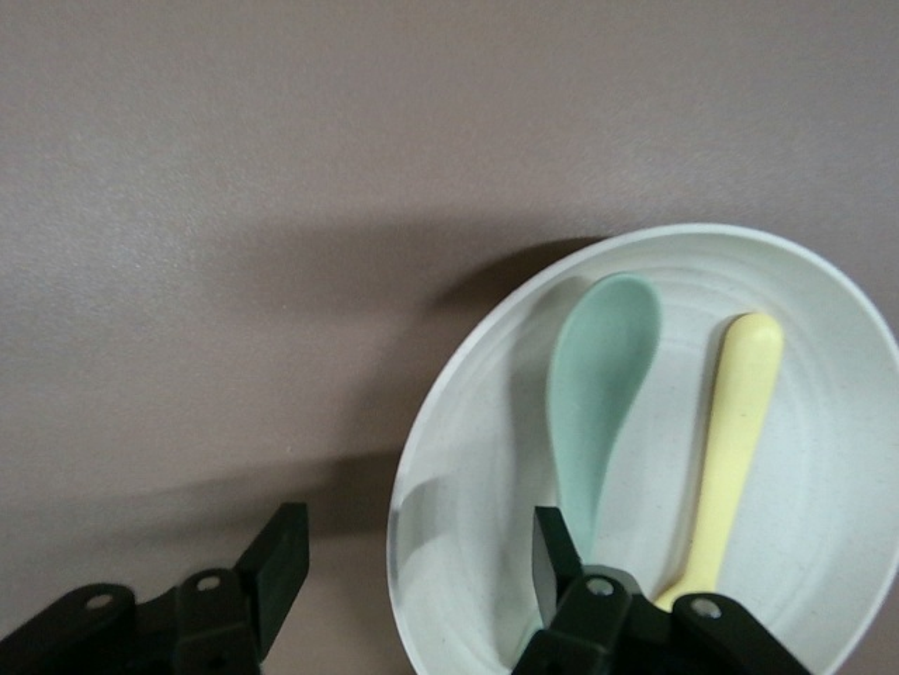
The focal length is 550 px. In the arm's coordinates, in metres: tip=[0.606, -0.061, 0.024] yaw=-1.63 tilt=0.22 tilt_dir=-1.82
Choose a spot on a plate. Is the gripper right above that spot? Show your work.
Plate: at (464, 480)
Going straight down, the gripper lands at: (412, 527)
Gap right in the image ≈ 0.019 m
Gap up in the image ≈ 0.012 m
Image right, in the arm's axes = (cos(yaw), sin(yaw)) = (cos(-1.63), sin(-1.63)) = (-0.059, -0.998)
Image up, in the arm's axes = (-sin(yaw), cos(yaw)) = (0.998, -0.059)
Move = gap right × image right + gap up × image up = 0.019 × (-0.059, -0.998) + 0.012 × (0.998, -0.059) = (0.011, -0.020) m
Goal = tip + move = (0.606, -0.061) + (0.011, -0.020) = (0.617, -0.081) m
Distance to move = √(0.011² + (-0.020)²) = 0.023 m
Lined up (within 0.02 m)? 0.023 ≥ 0.02, so no
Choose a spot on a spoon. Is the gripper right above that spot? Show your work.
Spoon: at (597, 387)
Going straight down, the gripper lands at: (412, 527)
Gap right in the image ≈ 0.061 m
Gap up in the image ≈ 0.045 m
Image right, in the arm's axes = (cos(yaw), sin(yaw)) = (cos(-1.63), sin(-1.63)) = (-0.059, -0.998)
Image up, in the arm's axes = (-sin(yaw), cos(yaw)) = (0.998, -0.059)
Move = gap right × image right + gap up × image up = 0.061 × (-0.059, -0.998) + 0.045 × (0.998, -0.059) = (0.041, -0.064) m
Goal = tip + move = (0.606, -0.061) + (0.041, -0.064) = (0.647, -0.125) m
Distance to move = √(0.041² + (-0.064)²) = 0.076 m
Lined up (within 0.02 m)? 0.076 ≥ 0.02, so no
